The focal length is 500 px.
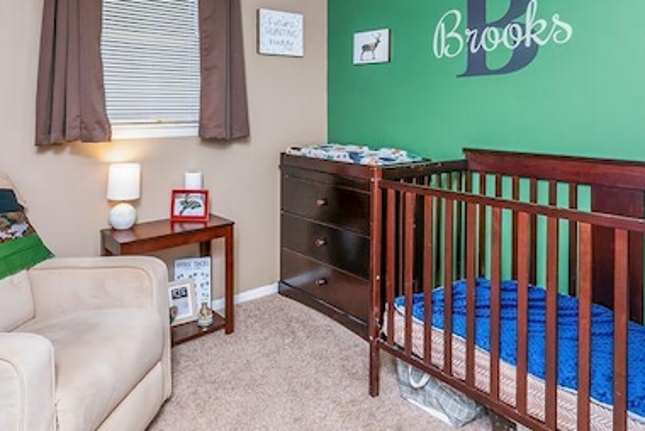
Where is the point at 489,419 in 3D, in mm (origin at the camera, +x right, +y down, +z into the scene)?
(661, 804, 2101)

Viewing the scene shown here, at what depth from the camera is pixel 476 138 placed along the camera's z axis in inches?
108

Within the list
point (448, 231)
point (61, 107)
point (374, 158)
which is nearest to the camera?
point (448, 231)

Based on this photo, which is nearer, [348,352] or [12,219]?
[12,219]

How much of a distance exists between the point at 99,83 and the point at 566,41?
2.28m

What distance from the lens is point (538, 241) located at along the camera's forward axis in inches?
100.0

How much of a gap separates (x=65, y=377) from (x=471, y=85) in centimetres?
231

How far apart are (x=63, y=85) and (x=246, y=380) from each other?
1.67 m

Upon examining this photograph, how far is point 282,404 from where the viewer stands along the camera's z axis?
2.21 meters

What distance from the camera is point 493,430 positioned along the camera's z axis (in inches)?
77.5

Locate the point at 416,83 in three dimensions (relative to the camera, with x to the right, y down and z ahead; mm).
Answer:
(564, -799, 2988)

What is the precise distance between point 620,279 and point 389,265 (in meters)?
0.89

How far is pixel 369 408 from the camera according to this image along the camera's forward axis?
2.21m

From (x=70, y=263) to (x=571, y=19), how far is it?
2.45 metres

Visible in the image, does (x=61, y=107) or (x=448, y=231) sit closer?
(x=448, y=231)

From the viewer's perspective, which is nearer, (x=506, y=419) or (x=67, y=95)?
(x=506, y=419)

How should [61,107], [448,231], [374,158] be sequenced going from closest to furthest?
[448,231] → [61,107] → [374,158]

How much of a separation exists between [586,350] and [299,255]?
2025 millimetres

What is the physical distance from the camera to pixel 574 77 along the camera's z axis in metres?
2.30

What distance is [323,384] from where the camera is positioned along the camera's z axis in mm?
2381

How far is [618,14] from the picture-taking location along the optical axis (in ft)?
6.96

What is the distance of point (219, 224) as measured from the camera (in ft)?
9.19

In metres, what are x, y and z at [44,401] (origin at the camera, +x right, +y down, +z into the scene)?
(-0.73, 0.48, 1.34)
